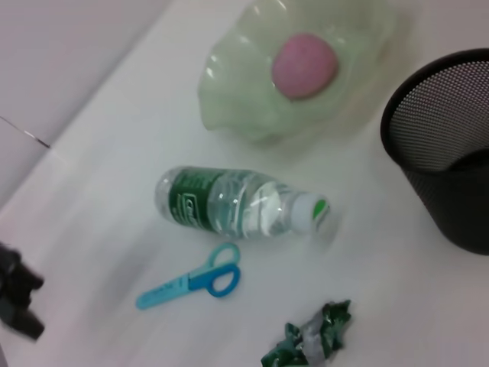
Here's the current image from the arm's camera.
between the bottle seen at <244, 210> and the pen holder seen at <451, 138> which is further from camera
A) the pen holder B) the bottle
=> B) the bottle
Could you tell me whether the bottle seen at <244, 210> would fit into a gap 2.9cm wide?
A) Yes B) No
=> B) No
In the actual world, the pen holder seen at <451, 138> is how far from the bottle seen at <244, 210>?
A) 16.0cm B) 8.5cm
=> A) 16.0cm
